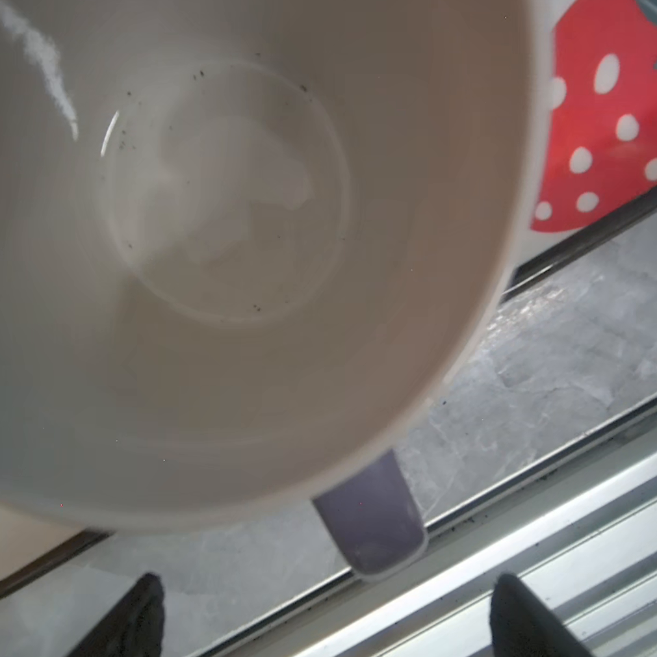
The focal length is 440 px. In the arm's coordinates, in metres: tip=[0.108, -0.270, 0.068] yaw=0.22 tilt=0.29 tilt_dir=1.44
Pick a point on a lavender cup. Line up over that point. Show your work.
Lavender cup: pixel (126, 240)
Where the gripper would land: (307, 477)
Offset right in the picture ~ -0.050 m
Offset up in the picture ~ 0.074 m
Picture right, in the arm's axes = (cos(yaw), sin(yaw)) = (cos(0.22), sin(0.22)) = (0.976, 0.218)
Picture up, in the arm's axes = (-sin(yaw), cos(yaw)) = (-0.218, 0.976)
Move = offset right * picture right + offset up * picture up = -0.050 * (0.976, 0.218) + 0.074 * (-0.218, 0.976) = (-0.065, 0.061) m
Target = tip + move = (0.108, -0.270) + (-0.065, 0.061) = (0.043, -0.209) m
Distance to move = sqrt((-0.065)**2 + 0.061**2) = 0.089 m
Already lined up (within 0.02 m)? 0.089 >= 0.02, so no
